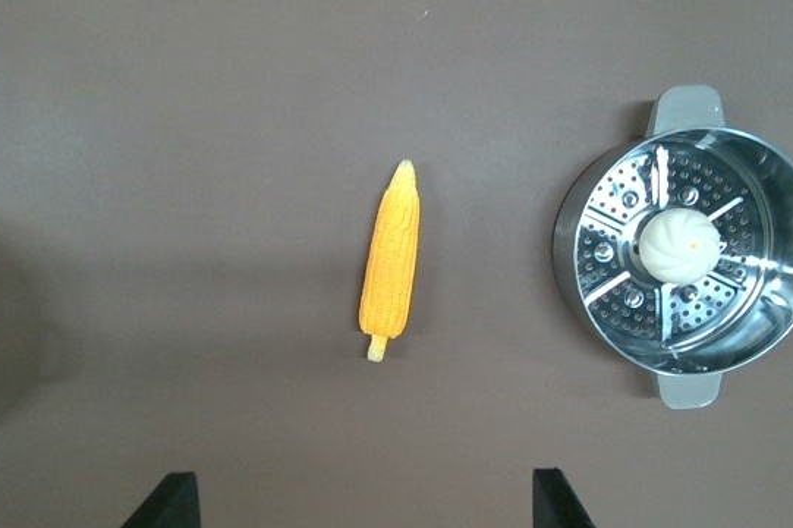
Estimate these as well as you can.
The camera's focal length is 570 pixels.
Only counting the approach direction, the corn is forward of the fingertip plane by 40.1 cm.
The sideways correction needed to align the end effector with the corn is 0.3 cm to the right.
